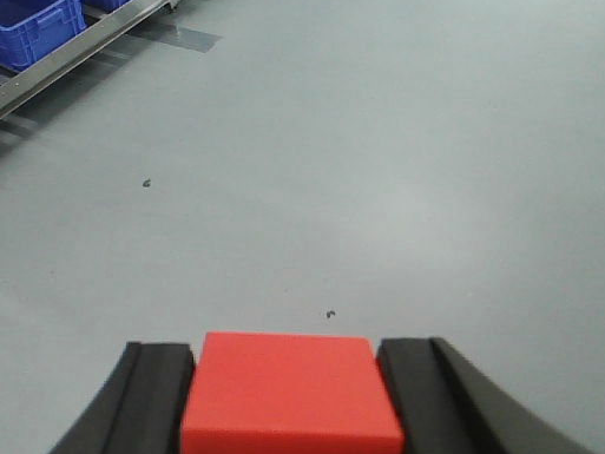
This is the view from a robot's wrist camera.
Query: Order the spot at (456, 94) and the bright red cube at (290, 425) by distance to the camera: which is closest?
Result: The bright red cube at (290, 425) is in front.
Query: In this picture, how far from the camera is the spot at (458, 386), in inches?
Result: Around 4.1 in.
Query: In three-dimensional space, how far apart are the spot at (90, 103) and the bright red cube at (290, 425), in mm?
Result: About 2147 mm apart.
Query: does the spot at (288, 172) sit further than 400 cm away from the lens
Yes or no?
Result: no
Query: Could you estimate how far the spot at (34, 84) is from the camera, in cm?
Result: Depth: 179.5 cm.
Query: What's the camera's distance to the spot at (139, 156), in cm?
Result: The camera is 181.1 cm from the spot at (139, 156).
